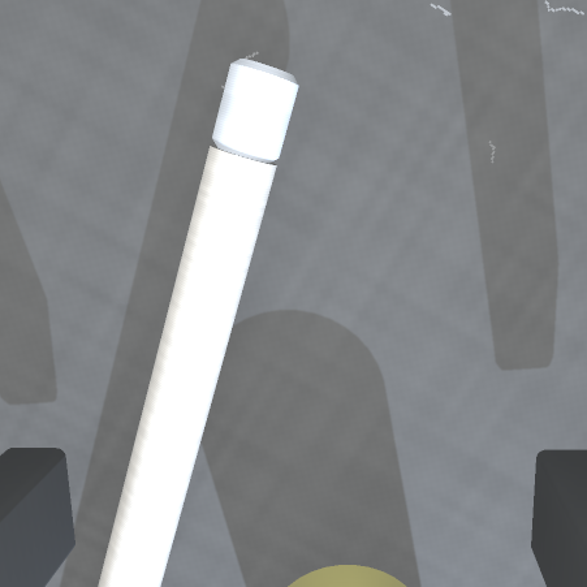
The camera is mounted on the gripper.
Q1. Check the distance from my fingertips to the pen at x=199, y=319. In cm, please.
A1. 2.9

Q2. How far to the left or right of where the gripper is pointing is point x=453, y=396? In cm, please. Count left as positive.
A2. -2.2

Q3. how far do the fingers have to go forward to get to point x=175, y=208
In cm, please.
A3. 1.0

